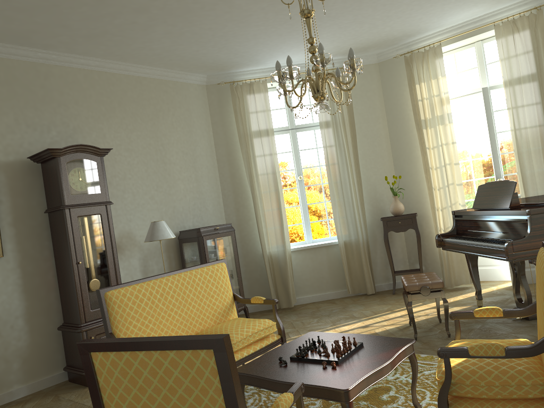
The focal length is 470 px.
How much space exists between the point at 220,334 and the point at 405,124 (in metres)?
6.13

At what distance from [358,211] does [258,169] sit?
1.61 meters

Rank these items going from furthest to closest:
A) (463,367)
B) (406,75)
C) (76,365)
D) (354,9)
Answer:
(406,75), (354,9), (76,365), (463,367)

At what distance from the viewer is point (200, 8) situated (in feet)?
15.6

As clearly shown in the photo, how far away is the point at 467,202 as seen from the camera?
693 cm

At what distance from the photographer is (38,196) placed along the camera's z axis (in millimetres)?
5078

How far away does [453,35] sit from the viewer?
6.37 metres

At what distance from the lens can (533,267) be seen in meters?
6.26

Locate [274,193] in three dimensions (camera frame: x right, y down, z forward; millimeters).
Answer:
(43, -152, 6932)

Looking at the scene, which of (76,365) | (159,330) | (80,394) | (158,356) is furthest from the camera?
(76,365)

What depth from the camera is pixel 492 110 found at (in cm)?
633

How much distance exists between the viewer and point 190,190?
6666 millimetres

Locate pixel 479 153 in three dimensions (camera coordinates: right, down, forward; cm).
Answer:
(298, -73, 676)

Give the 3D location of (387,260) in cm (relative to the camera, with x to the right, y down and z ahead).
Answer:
(178, 86, 726)

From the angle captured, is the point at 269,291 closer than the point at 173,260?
No

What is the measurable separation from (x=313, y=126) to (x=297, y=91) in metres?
0.62

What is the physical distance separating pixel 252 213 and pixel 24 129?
3.28 meters

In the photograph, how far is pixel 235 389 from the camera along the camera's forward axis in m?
1.62

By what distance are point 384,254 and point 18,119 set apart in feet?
17.2

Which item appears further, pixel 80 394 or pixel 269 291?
pixel 269 291

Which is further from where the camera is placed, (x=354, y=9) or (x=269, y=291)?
(x=269, y=291)

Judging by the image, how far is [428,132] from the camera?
22.1 feet

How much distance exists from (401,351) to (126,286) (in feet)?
6.87
